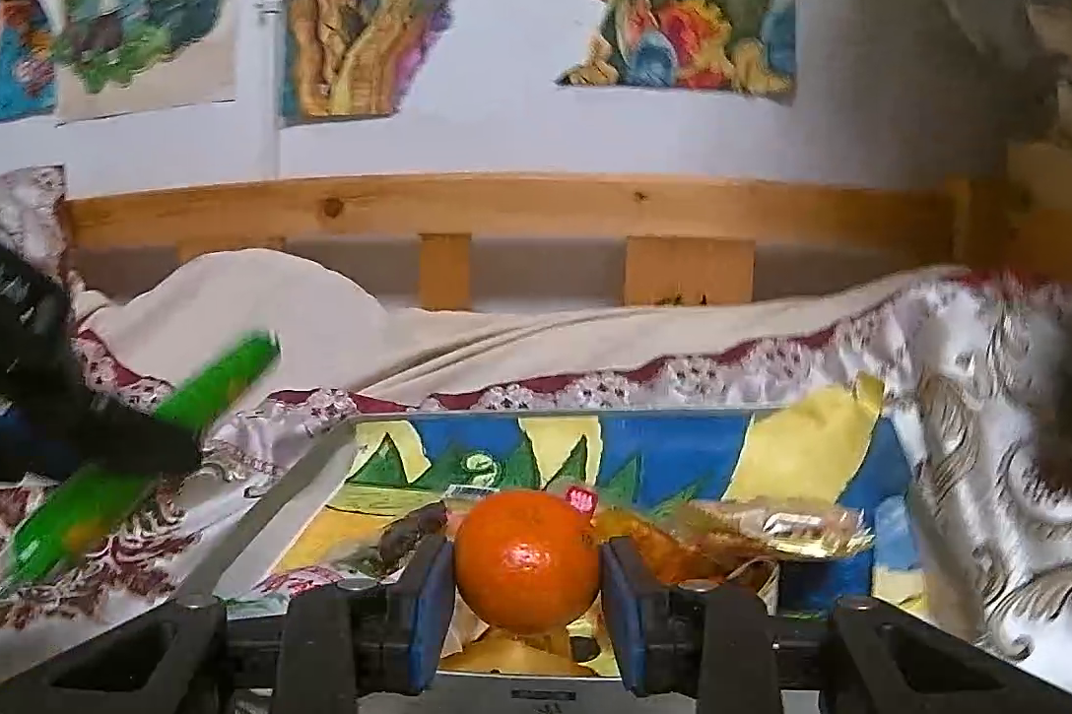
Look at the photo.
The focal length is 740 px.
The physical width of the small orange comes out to 1 in.
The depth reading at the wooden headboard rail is 25 in.
